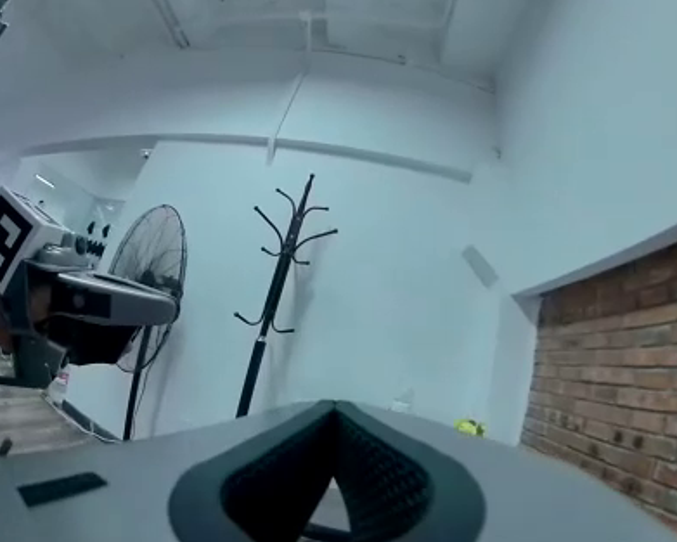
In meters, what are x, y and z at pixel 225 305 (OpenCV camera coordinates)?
(-0.608, 0.187, 1.337)

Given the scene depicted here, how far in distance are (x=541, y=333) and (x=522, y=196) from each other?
668 millimetres

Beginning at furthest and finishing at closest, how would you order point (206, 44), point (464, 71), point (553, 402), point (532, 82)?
point (206, 44) → point (464, 71) → point (532, 82) → point (553, 402)

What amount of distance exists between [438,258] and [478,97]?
4.294 ft

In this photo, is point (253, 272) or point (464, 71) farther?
point (464, 71)

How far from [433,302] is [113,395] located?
77.44 inches

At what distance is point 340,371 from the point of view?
1.223 meters

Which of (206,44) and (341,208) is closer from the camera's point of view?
(341,208)

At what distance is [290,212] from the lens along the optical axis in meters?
1.467

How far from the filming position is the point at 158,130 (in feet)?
5.553

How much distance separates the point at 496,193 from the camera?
127.1 centimetres

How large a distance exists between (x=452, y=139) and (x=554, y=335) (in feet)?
4.121

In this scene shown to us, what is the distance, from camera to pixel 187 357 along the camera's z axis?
4.161 feet

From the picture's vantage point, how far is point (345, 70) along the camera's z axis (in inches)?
67.10

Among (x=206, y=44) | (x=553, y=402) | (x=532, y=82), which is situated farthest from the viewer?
(x=206, y=44)

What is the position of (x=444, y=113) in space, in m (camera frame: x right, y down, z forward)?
(0.714, -1.061, 1.544)

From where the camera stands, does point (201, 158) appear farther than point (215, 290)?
Yes

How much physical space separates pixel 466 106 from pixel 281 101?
130.8 centimetres

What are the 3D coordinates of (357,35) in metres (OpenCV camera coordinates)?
(0.161, -1.872, 1.666)

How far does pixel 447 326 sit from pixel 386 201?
29.79 inches

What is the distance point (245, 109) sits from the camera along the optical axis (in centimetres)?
166.1

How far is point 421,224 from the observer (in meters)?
1.409

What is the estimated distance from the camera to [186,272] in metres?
1.400
